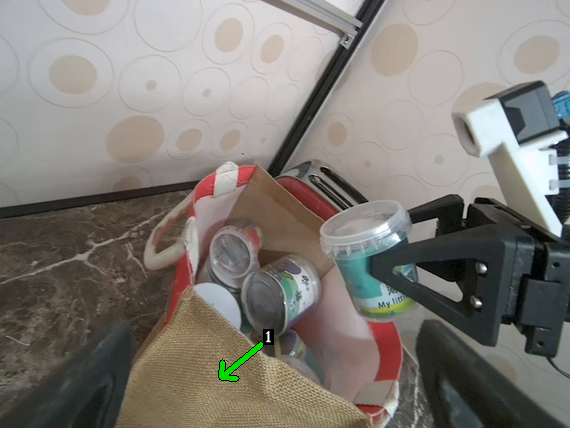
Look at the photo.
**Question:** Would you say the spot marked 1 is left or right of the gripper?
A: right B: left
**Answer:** B

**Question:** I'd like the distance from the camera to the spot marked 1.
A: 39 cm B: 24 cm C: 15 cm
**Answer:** B

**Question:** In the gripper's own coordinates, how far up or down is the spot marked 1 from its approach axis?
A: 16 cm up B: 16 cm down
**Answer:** B

